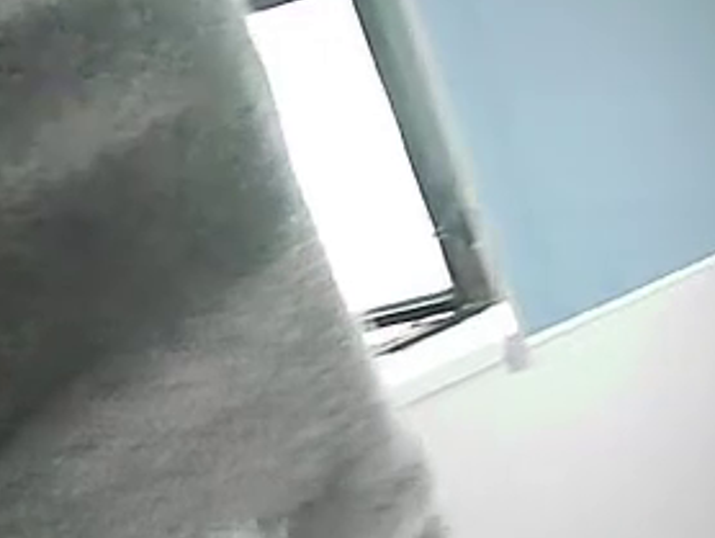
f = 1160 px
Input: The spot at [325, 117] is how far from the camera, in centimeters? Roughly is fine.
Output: Relative to the camera, the spot at [325, 117] sits at a depth of 263 cm.
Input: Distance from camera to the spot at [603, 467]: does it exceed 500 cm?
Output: No.
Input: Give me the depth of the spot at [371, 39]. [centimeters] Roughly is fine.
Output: In this image, the depth of the spot at [371, 39] is roughly 253 cm.
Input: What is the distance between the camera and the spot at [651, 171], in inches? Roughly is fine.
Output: The spot at [651, 171] lies at roughly 101 in from the camera.
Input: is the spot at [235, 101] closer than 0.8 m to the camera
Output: Yes.
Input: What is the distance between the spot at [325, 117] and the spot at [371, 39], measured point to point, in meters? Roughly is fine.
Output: Measured point to point, the spot at [325, 117] and the spot at [371, 39] are 0.21 m apart.
